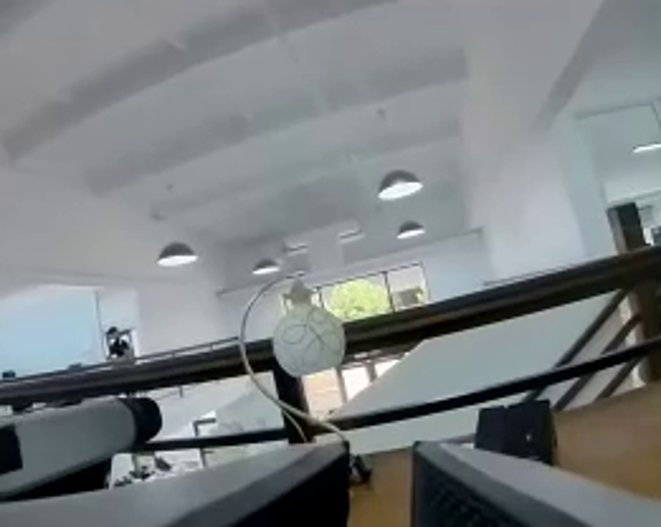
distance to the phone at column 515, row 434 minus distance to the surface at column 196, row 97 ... -3.7m
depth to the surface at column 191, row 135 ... 4.9m
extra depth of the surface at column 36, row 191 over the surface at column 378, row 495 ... 4.4m
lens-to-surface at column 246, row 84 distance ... 4.1m
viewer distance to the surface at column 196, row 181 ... 5.8m
